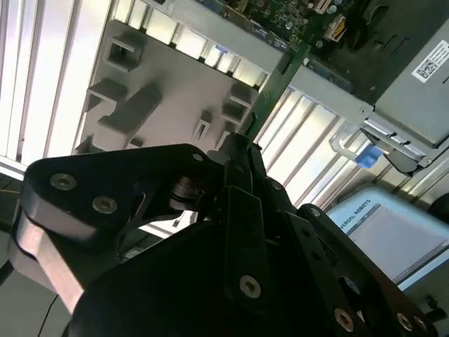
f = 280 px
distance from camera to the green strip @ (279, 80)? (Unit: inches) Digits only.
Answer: 6.4
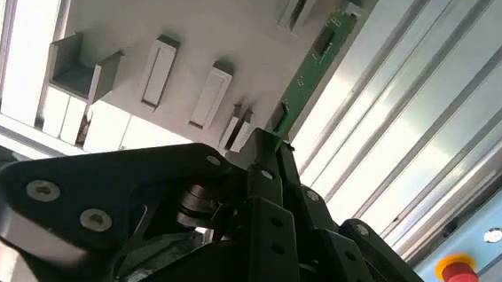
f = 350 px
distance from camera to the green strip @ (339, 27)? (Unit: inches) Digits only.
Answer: 6.2
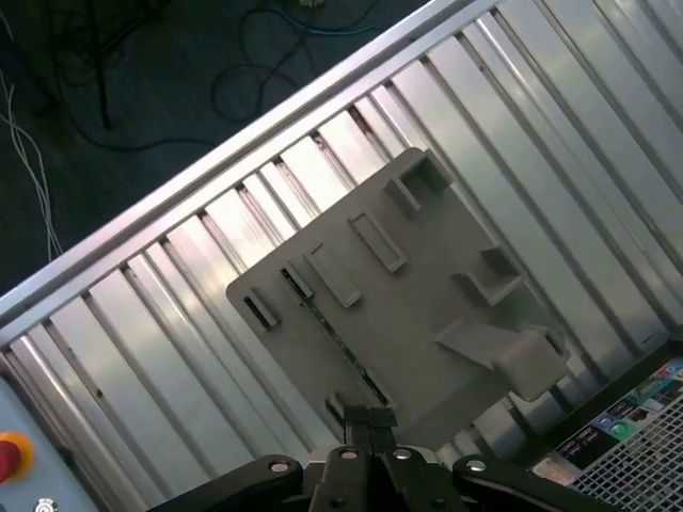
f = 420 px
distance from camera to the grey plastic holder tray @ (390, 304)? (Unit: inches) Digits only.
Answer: 13.9
